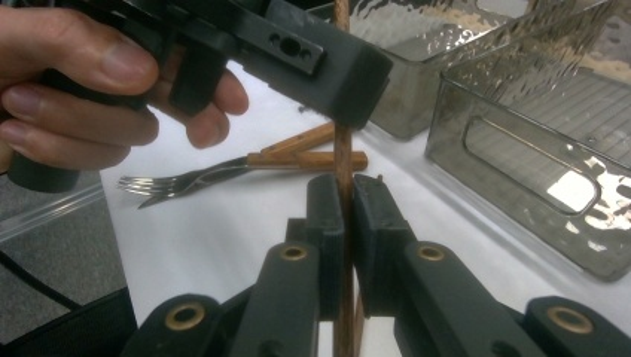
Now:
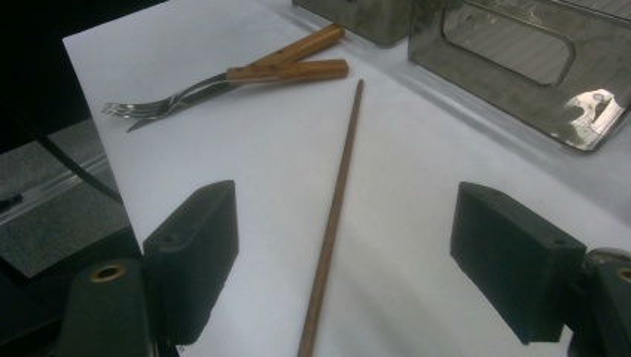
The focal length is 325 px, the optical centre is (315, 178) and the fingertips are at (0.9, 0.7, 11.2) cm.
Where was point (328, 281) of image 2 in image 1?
out of view
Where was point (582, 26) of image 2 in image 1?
[608, 172]
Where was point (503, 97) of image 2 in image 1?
[521, 209]
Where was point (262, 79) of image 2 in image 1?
[283, 167]
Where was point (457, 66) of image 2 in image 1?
[474, 169]
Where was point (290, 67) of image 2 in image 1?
[312, 157]
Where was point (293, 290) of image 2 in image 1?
out of view
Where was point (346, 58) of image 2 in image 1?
[365, 150]
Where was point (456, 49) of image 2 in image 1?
[476, 160]
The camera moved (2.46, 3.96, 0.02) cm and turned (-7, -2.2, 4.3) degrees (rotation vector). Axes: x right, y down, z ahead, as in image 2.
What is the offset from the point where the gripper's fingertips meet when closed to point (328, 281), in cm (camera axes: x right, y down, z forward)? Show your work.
Match in image 1: out of view, so can't triangulate
Estimated depth: about 16.7 cm
Right of the camera = (x - centre x) * depth / focal length = (328 - 315) * 16.7 / 325 = 0.7 cm
Down from the camera = (y - centre y) * depth / focal length = (281 - 178) * 16.7 / 325 = 5.3 cm
Offset = (right, down, depth) - fingertips = (0.7, 5.3, 16.7) - (0.9, 0.7, 11.2) = (-0.2, 4.6, 5.5) cm
Between the fingers? no
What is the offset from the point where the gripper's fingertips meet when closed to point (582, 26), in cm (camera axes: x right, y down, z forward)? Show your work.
Match in image 1: (608, 172)
Lens distortion: small
Without the rotation = (608, 172) rotated by (7, 2.2, -4.3) degrees = (633, 107)
Disparity in y = 107 - 26 = 81 px
Pixels from centre = 107 - 178 = -71 px
Depth = (focal length * move down - pixels from centre * move ahead) / disparity = (325 * 3.96 - (-71) * 0.02) / 81 = (1287 - (-1.42)) / 81 = 1288.42 / 81 = 15.9 cm
Right of the camera: about 13.2 cm
Down from the camera: about -7.6 cm
Offset = (right, down, depth) - fingertips = (13.2, -7.6, 15.9) - (0.9, 0.7, 11.2) = (12.3, -8.3, 4.7) cm
Between the fingers? no
